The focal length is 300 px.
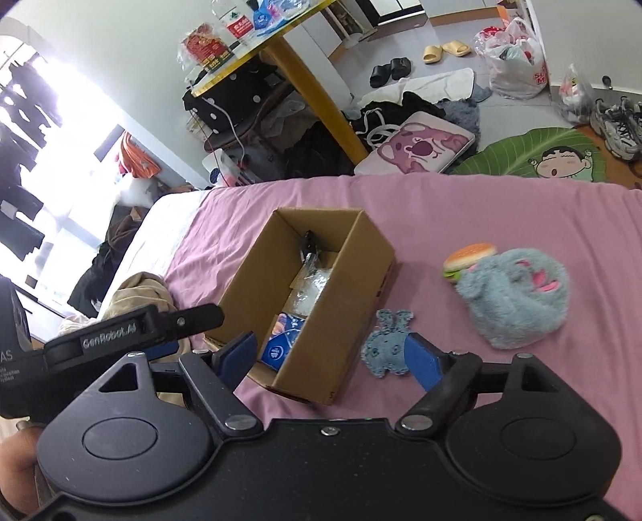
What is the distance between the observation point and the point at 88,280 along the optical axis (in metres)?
1.730

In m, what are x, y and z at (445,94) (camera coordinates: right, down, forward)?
(0.526, -0.788, 1.138)

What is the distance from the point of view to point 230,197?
0.676 metres

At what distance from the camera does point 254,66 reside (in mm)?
1080

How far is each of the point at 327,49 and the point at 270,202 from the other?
2.317 meters

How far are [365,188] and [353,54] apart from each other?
232.0 cm

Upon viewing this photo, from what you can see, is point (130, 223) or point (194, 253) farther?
point (130, 223)

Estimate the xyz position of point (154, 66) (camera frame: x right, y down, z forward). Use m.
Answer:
(-0.879, -0.999, 1.050)

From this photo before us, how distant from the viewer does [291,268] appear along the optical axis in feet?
1.393

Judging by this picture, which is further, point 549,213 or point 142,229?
point 142,229

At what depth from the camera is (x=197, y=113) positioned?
3.877 feet

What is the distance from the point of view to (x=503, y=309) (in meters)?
0.202

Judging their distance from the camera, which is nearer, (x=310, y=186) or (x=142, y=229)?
(x=310, y=186)

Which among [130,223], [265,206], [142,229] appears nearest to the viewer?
[265,206]

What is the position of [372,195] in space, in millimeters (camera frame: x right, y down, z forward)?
(60, -102, 420)

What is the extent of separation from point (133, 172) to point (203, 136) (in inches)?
39.40

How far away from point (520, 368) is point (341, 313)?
21.7 centimetres

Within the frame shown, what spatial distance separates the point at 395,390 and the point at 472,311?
109 millimetres

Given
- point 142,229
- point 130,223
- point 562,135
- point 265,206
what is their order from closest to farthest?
point 265,206, point 562,135, point 142,229, point 130,223

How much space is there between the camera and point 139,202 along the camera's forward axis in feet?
6.592

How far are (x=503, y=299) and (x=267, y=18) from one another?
2.385 feet

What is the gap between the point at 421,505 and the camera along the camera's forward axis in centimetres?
3.4

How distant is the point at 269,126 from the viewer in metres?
1.389
